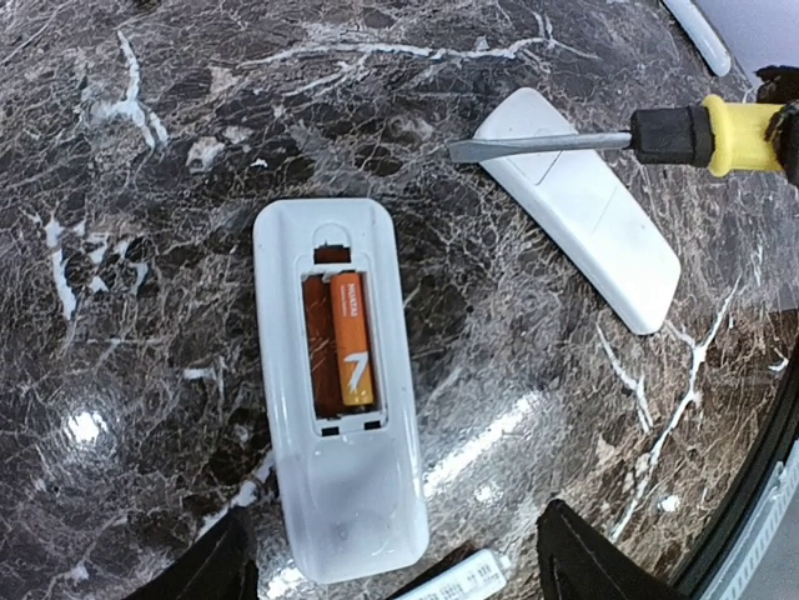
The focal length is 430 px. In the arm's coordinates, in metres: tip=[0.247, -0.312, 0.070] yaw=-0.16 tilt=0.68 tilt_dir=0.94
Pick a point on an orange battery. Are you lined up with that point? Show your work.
Orange battery: pixel (345, 284)
Spot straight below the gripper: (358, 492)
Gap right in the picture ≈ -0.004 m
Gap up in the picture ≈ 0.067 m
Picture right, in the arm's axes = (cos(yaw), sin(yaw)) = (cos(-0.16), sin(-0.16)) = (0.987, -0.159)
Picture up, in the arm's axes = (-sin(yaw), cos(yaw)) = (0.159, 0.987)
Move = gap right × picture right + gap up × picture up = -0.004 × (0.987, -0.159) + 0.067 × (0.159, 0.987) = (0.007, 0.067) m
Target = tip + move = (0.247, -0.312) + (0.007, 0.067) = (0.254, -0.245) m
Length of the move = √(0.007² + 0.067²) = 0.067 m
Lined up (within 0.02 m)? 0.067 ≥ 0.02, so no
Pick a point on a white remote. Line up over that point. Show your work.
White remote: pixel (572, 194)
Spot straight below the gripper: (358, 492)
Gap right in the picture ≈ 0.100 m
Gap up in the picture ≈ 0.115 m
Picture right, in the arm's axes = (cos(yaw), sin(yaw)) = (cos(-0.16), sin(-0.16)) = (0.987, -0.159)
Picture up, in the arm's axes = (-sin(yaw), cos(yaw)) = (0.159, 0.987)
Move = gap right × picture right + gap up × picture up = 0.100 × (0.987, -0.159) + 0.115 × (0.159, 0.987) = (0.117, 0.098) m
Target = tip + move = (0.247, -0.312) + (0.117, 0.098) = (0.364, -0.214) m
Length of the move = √(0.117² + 0.098²) = 0.153 m
Lined up already (within 0.02 m)? 0.153 ≥ 0.02, so no
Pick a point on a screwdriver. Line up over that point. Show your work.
Screwdriver: pixel (719, 136)
Spot straight below the gripper: (358, 492)
Gap right in the picture ≈ 0.054 m
Gap up in the picture ≈ 0.083 m
Picture right, in the arm's axes = (cos(yaw), sin(yaw)) = (cos(-0.16), sin(-0.16)) = (0.987, -0.159)
Picture up, in the arm's axes = (-sin(yaw), cos(yaw)) = (0.159, 0.987)
Move = gap right × picture right + gap up × picture up = 0.054 × (0.987, -0.159) + 0.083 × (0.159, 0.987) = (0.066, 0.073) m
Target = tip + move = (0.247, -0.312) + (0.066, 0.073) = (0.313, -0.239) m
Length of the move = √(0.066² + 0.073²) = 0.098 m
Lined up already (within 0.02 m)? 0.098 ≥ 0.02, so no
